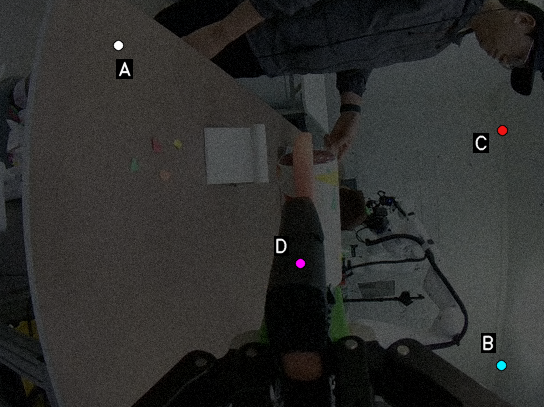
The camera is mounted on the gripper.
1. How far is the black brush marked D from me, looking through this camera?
approx. 10.8 cm
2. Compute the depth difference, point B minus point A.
approx. 262.4 cm
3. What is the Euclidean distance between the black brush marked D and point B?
approx. 441.0 cm
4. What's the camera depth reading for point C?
approx. 315.9 cm
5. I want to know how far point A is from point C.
approx. 403.7 cm
